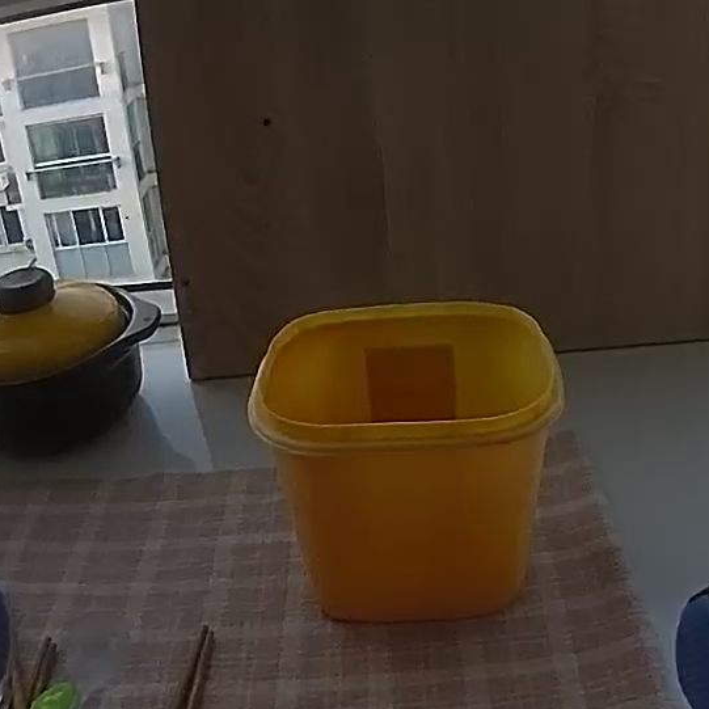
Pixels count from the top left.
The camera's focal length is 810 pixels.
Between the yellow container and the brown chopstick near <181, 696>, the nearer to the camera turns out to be the brown chopstick.
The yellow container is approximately twelve centimetres in width.
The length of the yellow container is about seventeen centimetres.
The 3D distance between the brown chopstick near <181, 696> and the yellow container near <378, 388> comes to twenty centimetres.
